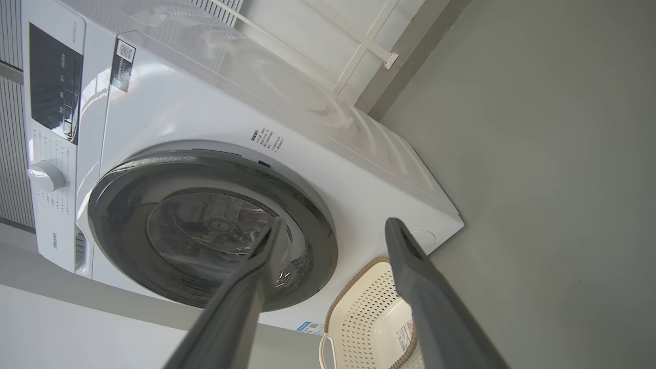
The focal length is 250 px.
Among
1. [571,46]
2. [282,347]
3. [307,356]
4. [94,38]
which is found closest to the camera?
[94,38]

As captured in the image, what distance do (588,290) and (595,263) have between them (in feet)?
0.139

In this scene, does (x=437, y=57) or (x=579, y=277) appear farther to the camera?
(x=437, y=57)

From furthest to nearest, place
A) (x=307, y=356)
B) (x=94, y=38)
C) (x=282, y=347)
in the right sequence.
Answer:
(x=282, y=347) > (x=307, y=356) > (x=94, y=38)

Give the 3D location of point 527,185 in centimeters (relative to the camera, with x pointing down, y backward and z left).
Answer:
(-3.8, -49.9, -40.9)

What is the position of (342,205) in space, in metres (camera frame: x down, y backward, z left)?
(0.003, -0.508, -0.032)

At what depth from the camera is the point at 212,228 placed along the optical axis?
1.998 feet

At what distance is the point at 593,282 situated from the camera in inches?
14.01

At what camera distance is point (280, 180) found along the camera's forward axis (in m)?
0.409

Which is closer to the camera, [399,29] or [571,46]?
[571,46]

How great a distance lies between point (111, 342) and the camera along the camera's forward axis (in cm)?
154.6

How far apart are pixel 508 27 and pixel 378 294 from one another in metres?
0.865

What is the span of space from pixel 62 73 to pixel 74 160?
14.9 centimetres

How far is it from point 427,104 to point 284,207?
0.776 m

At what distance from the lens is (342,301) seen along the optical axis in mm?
687

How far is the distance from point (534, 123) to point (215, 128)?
65.2cm

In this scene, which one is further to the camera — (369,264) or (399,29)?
(399,29)

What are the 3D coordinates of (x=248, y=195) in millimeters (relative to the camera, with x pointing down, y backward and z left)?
(-15, -429, 134)

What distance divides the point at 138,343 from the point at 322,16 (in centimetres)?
221.3

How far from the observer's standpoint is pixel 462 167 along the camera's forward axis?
670 millimetres

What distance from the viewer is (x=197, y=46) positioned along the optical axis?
42.3cm

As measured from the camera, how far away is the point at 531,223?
1.531 feet

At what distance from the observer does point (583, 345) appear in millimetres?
338
